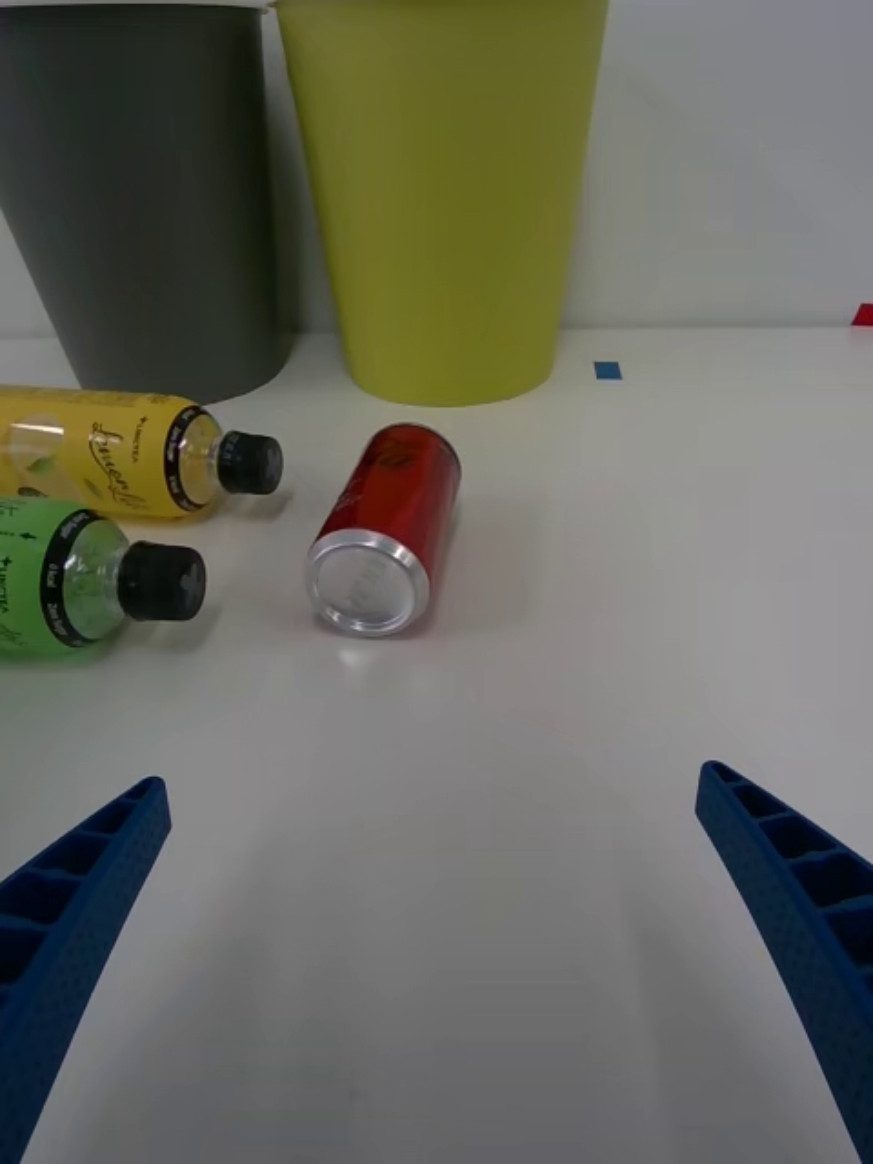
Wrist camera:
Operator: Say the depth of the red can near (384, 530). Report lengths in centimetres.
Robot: 27.5 cm
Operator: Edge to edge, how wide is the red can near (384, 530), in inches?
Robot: 2.0 in
